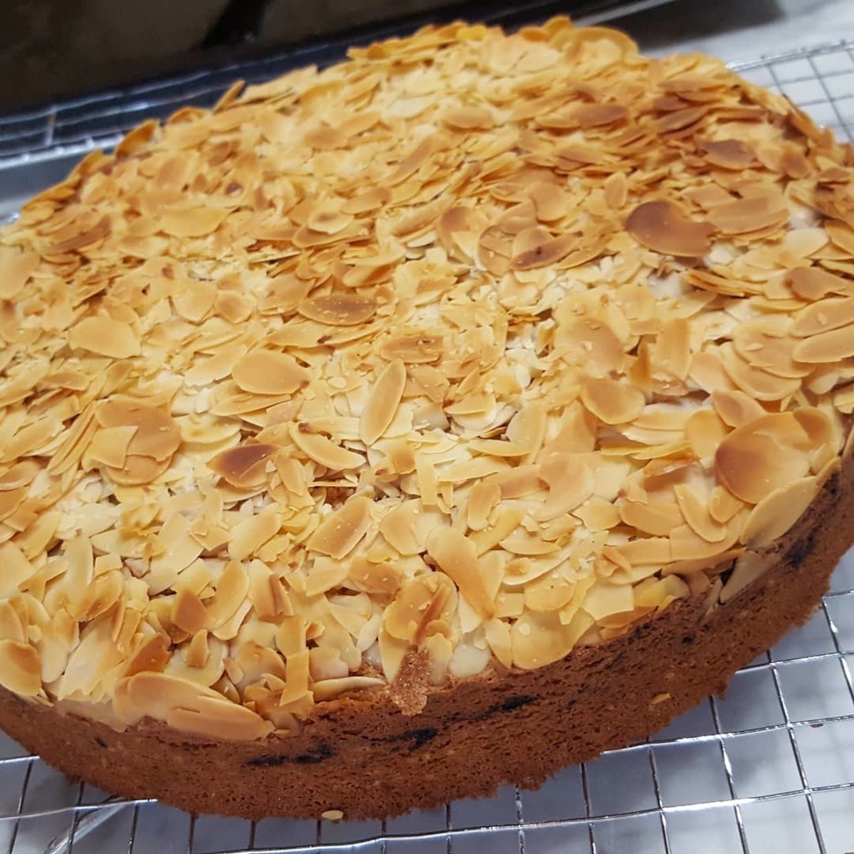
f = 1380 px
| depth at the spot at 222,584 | 29.5 cm |
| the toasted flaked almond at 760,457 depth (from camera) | 29.2 cm |
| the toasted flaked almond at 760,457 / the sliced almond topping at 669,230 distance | 6.9 cm |
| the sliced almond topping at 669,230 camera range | 33.3 cm |
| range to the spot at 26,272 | 37.1 cm |
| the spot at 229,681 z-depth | 28.9 cm |
